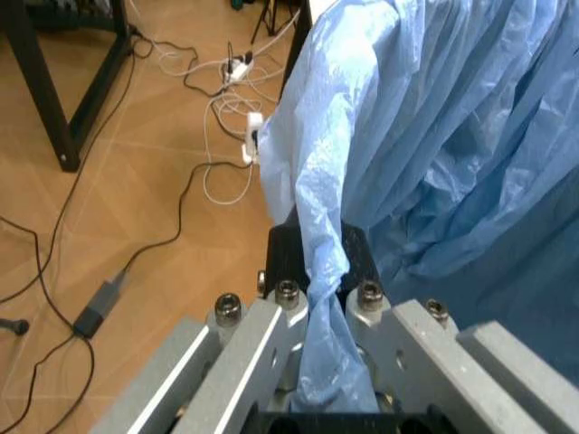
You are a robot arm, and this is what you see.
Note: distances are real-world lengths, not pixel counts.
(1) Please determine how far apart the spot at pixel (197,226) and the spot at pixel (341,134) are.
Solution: around 41.5 inches
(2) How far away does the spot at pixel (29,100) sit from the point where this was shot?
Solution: around 49.3 inches
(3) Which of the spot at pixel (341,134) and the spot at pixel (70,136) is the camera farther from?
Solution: the spot at pixel (70,136)
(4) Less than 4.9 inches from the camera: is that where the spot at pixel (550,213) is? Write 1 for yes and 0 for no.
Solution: 0
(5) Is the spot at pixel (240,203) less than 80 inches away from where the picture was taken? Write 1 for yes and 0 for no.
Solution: 1
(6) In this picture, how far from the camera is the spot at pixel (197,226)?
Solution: around 42.9 inches
